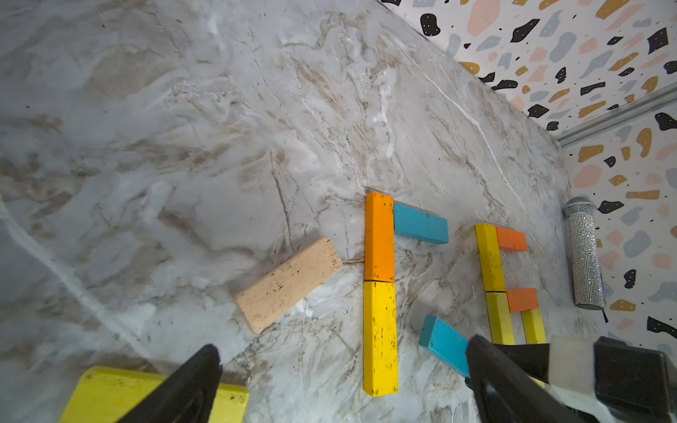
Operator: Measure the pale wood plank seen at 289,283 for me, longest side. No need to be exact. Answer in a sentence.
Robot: The longest side of the pale wood plank seen at 289,283 is approximately 0.09 m.
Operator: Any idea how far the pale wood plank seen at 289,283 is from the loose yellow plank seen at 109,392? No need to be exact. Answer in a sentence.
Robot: The direct distance between the pale wood plank seen at 289,283 and the loose yellow plank seen at 109,392 works out to 0.11 m.
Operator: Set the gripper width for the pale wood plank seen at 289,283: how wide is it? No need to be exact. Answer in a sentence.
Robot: Side to side, the width of the pale wood plank seen at 289,283 is about 0.03 m.
